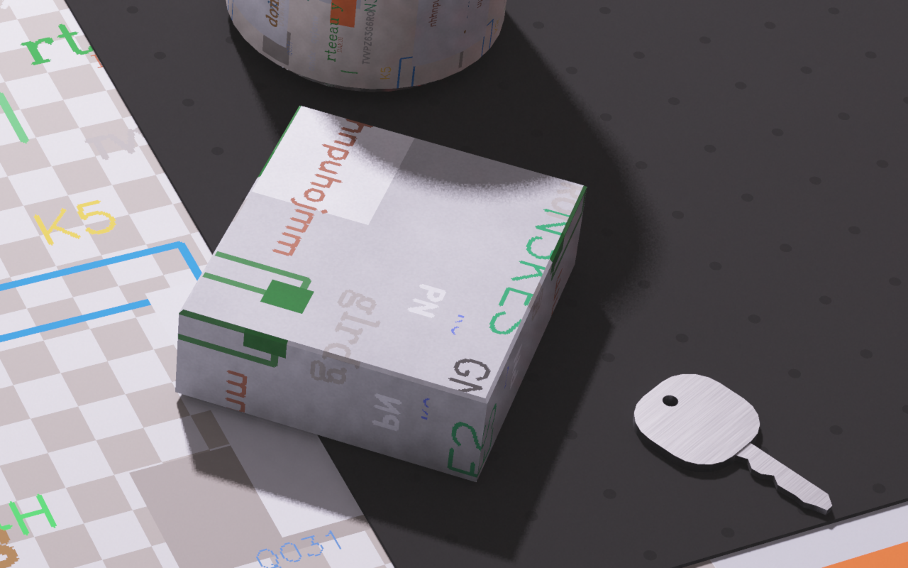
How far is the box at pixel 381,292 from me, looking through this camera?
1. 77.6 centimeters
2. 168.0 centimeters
1
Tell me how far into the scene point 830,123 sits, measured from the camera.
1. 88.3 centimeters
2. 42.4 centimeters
1
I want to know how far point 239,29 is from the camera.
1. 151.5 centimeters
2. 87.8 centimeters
2
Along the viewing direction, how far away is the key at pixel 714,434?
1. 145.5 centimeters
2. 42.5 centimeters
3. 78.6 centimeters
3
